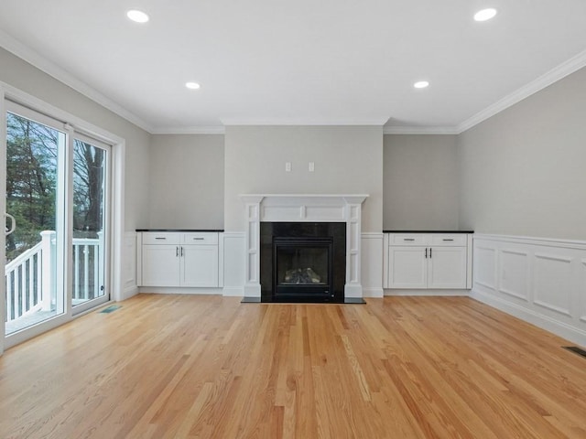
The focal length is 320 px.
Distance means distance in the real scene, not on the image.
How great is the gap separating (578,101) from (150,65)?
12.4ft

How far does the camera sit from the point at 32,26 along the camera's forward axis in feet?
7.61

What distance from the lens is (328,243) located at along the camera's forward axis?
14.2 ft

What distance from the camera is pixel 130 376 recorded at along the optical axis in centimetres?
211

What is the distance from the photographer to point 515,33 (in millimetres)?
2361

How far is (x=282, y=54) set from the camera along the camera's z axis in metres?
2.69

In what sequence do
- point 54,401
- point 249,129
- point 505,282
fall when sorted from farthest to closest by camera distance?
point 249,129
point 505,282
point 54,401

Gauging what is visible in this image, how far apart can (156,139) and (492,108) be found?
4.67 m

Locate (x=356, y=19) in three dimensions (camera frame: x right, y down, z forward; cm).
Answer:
(44, -138, 222)

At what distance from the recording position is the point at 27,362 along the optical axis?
7.52 ft

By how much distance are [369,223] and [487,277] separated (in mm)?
1615

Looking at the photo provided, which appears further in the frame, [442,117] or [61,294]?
[442,117]

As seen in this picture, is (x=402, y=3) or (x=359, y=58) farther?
(x=359, y=58)

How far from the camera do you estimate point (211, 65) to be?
2896 mm

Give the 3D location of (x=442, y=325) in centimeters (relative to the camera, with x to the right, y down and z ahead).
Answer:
(151, 106, 322)

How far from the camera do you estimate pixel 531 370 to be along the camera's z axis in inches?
87.9

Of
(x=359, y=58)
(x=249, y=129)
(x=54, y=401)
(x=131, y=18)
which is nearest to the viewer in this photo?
(x=54, y=401)

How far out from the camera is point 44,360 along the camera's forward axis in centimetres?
233

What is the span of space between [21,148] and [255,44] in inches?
85.6

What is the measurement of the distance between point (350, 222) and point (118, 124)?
10.6 feet

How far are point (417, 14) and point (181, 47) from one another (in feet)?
5.89

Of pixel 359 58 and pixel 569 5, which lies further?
pixel 359 58

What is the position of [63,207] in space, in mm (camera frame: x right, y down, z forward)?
(-2286, -123, 3195)
